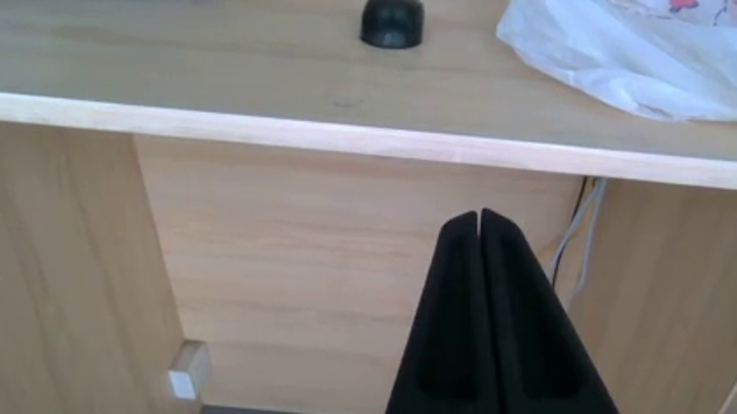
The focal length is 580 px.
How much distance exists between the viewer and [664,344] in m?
0.575

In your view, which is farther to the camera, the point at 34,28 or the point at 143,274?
the point at 143,274

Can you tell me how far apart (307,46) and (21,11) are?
0.258 metres

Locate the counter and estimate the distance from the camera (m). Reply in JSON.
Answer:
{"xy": [228, 83], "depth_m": 0.407}

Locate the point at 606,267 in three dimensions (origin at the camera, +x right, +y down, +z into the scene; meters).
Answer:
(0.343, 0.088, 0.780)

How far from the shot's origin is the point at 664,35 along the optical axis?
1.127 ft

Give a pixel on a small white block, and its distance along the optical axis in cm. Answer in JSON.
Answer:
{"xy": [192, 371], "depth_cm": 115.6}

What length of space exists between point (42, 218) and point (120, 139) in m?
0.193

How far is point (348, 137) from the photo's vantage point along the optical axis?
0.354 metres

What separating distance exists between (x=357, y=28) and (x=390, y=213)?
462 mm

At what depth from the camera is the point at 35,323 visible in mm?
765

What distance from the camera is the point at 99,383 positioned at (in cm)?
91.0

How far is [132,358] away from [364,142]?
816 mm

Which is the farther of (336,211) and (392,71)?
(336,211)

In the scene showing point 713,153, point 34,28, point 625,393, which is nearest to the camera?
point 713,153

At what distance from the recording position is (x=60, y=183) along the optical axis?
0.798m

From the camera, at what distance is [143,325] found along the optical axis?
102.3cm

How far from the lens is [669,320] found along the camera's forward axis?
56.7cm

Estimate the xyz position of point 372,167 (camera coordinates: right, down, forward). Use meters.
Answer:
(0.009, -0.059, 0.907)
